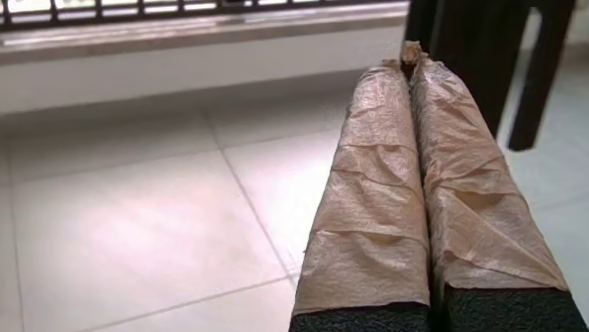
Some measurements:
deeper of the point at [225, 117] and the point at [144, 185] ... point at [225, 117]
camera range to the point at [22, 95] (feet) ... 6.4
the point at [44, 283] observed depth (feet) ... 5.1
the point at [318, 44] depth estimate (feet) ... 7.2
camera-to-point at [35, 299] distance (feet) ... 4.9
the point at [90, 134] z-depth (feet) ... 6.6
point-to-point distance the point at [22, 95]–the point at [90, 134] (feet) ... 0.7
